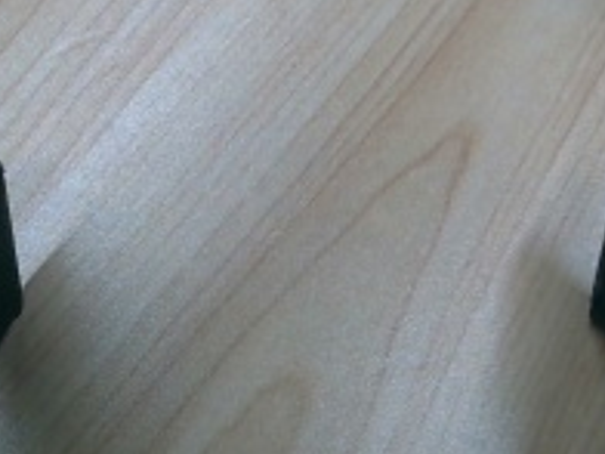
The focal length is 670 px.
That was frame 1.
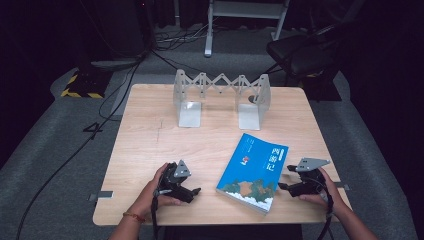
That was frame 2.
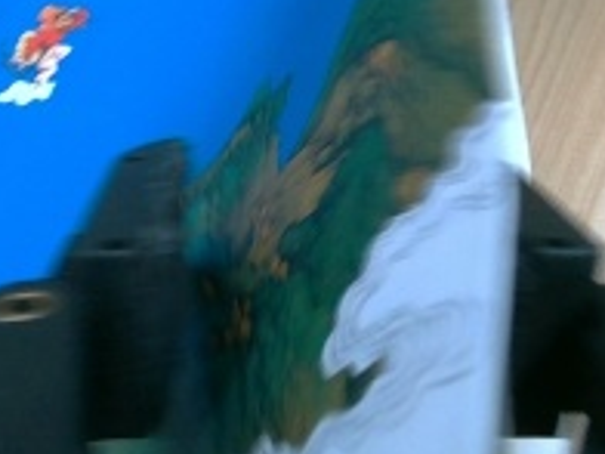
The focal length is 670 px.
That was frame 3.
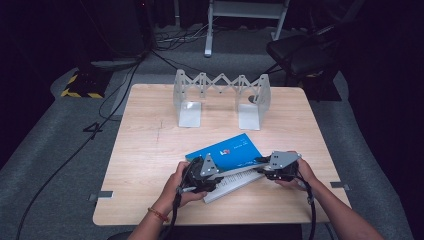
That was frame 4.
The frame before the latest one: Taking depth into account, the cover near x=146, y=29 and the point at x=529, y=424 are 13 cm apart.
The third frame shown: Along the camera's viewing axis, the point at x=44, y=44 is 18 cm out.
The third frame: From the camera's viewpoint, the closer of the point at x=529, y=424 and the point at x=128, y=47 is the point at x=529, y=424.
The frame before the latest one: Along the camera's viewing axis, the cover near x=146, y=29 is 17 cm out.
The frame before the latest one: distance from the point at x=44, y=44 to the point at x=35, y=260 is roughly 6 cm
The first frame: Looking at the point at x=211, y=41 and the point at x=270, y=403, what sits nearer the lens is the point at x=270, y=403.
